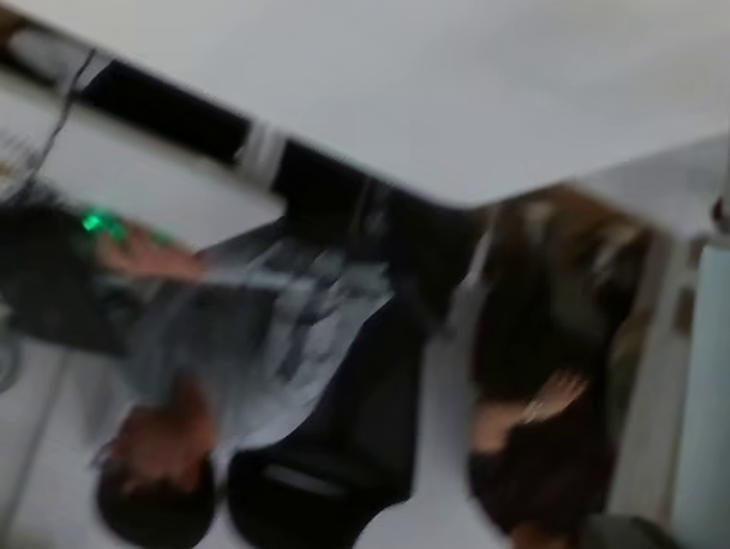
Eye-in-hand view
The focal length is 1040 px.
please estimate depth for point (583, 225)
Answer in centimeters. about 235.1 centimeters
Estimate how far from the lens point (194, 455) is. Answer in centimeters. about 177.3 centimeters
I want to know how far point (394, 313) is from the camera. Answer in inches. about 81.7 inches
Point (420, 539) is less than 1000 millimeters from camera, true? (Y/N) N
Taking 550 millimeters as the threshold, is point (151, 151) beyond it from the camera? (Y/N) Y
